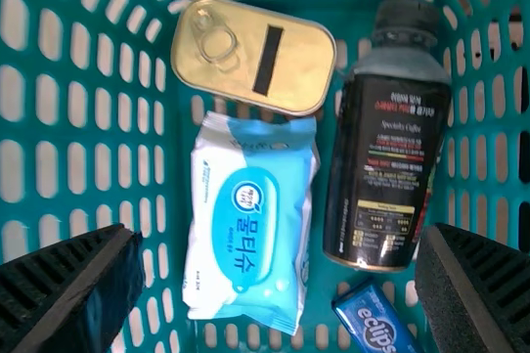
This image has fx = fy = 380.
true length of the bottle near <387, 159>:
0.17 meters
the bottle near <387, 159> - width:
0.06 meters
distance camera to the flat rectangular wipes pack near <250, 230>:
0.25 meters
